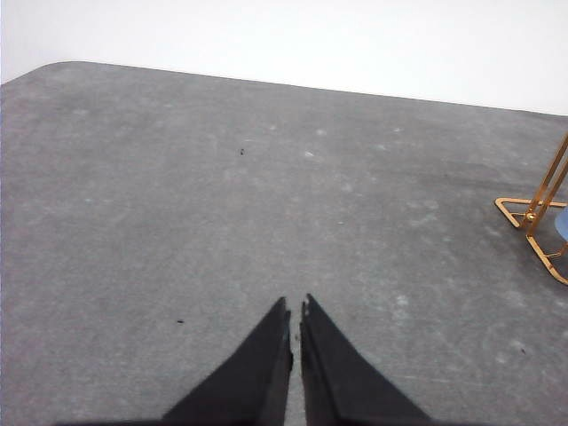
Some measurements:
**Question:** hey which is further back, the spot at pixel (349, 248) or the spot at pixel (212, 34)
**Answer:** The farther one is the spot at pixel (212, 34).

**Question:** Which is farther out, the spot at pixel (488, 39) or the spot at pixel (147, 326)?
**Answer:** The spot at pixel (488, 39), it's more distant.

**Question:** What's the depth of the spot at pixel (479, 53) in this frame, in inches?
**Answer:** Around 26.2 inches.

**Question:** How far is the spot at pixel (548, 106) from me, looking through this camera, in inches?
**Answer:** The spot at pixel (548, 106) sits about 28.0 inches away.

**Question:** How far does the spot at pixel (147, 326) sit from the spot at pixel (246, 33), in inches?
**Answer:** The distance is about 21.5 inches.

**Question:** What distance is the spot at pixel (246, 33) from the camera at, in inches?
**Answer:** Roughly 25.9 inches.

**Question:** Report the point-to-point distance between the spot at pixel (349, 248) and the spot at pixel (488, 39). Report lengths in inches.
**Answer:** Just about 20.4 inches.

